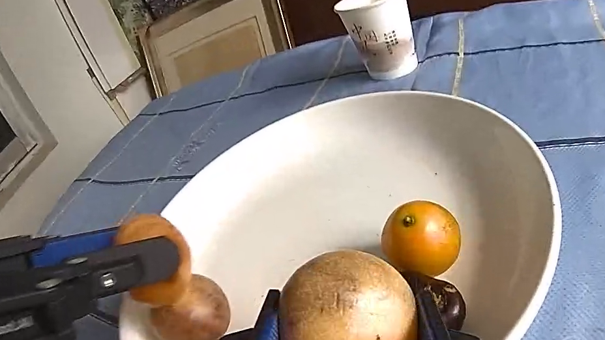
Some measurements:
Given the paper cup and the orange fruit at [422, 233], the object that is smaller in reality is the orange fruit.
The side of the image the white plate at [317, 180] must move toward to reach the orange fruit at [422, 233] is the right.
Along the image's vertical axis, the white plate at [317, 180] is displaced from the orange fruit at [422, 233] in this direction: up.
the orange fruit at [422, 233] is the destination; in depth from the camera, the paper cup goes closer
